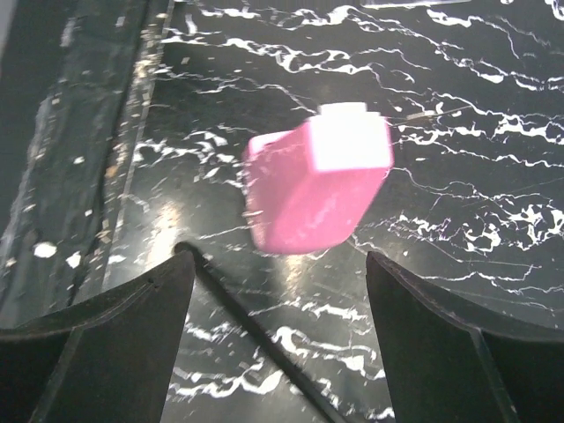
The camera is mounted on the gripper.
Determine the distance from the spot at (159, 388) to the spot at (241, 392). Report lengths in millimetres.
about 252mm

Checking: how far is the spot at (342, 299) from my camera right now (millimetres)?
about 348mm

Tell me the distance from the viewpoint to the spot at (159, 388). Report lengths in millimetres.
about 107mm

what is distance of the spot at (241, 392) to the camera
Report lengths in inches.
about 13in

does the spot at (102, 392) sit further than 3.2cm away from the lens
yes

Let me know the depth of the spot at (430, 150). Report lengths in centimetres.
about 37cm

